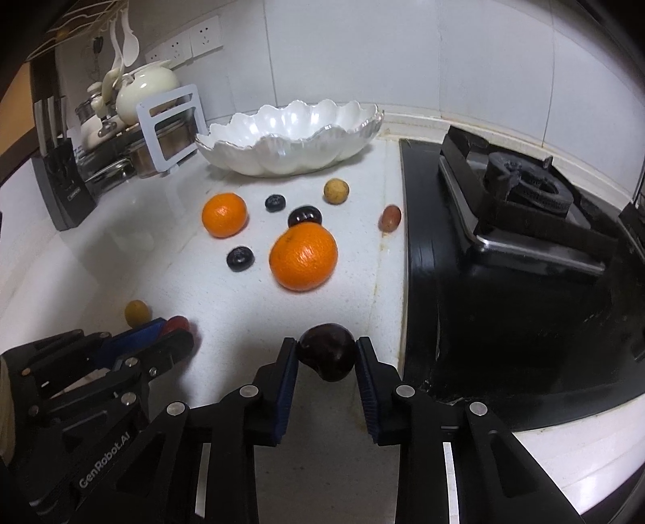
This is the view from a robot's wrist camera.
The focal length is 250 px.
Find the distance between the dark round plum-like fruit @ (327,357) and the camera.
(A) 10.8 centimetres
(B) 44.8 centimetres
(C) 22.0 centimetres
(A)
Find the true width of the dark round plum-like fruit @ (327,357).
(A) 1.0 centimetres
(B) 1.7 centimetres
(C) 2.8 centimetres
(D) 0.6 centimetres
(C)
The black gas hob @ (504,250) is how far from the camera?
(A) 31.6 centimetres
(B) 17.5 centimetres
(B)
